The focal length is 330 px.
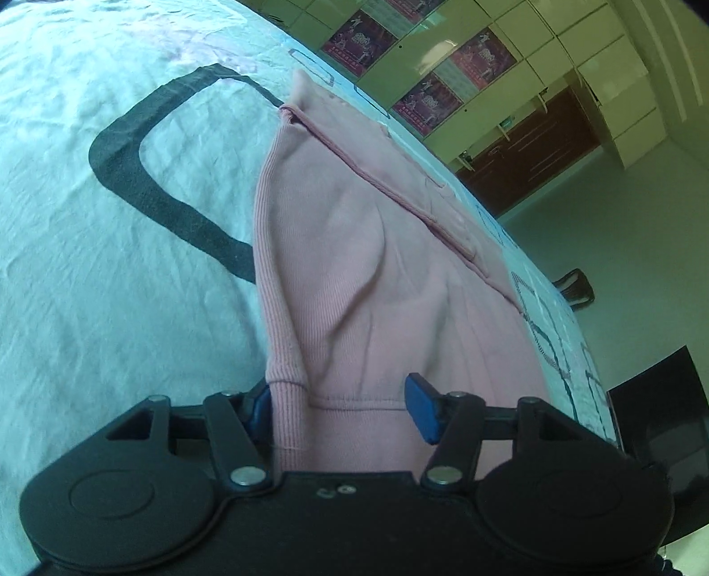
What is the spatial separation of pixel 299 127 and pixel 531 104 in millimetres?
3241

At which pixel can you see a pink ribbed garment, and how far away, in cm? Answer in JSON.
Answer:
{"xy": [355, 247], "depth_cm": 24.2}

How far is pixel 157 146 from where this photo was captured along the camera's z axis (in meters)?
0.151

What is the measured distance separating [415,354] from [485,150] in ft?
11.233

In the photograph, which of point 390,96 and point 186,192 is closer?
point 186,192

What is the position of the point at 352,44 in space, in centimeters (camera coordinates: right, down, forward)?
(-0.4, -181.5, 200.1)

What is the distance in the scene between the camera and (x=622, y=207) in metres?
2.398

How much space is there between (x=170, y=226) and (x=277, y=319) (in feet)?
0.222

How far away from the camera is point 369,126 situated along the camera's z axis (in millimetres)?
484

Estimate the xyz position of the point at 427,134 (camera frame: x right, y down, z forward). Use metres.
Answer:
(0.613, -1.293, 2.546)

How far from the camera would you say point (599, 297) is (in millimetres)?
2286

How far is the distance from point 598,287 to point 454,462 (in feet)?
10.184

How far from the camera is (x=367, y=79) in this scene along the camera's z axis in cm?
220.5

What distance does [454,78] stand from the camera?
7.104ft

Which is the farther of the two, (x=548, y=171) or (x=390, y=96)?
(x=548, y=171)

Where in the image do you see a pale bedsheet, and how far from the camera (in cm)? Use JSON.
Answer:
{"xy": [87, 311], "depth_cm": 9.1}

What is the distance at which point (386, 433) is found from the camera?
0.161 metres

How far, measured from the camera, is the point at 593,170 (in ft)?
9.276

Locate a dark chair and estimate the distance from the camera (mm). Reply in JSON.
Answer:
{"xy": [583, 290], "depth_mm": 2383}

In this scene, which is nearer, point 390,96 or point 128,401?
point 128,401
